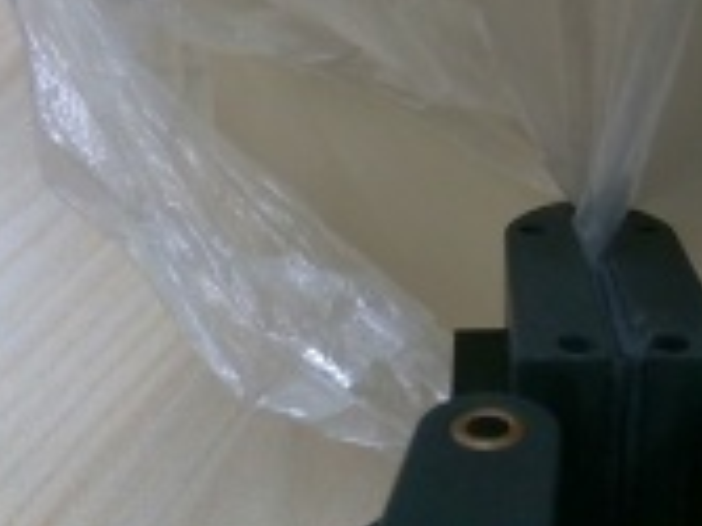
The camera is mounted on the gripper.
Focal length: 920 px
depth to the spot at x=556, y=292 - 8.8 cm
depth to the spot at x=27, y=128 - 27.1 cm
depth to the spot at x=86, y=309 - 22.8 cm
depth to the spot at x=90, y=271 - 23.5 cm
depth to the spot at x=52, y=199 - 25.2 cm
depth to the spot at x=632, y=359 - 7.7 cm
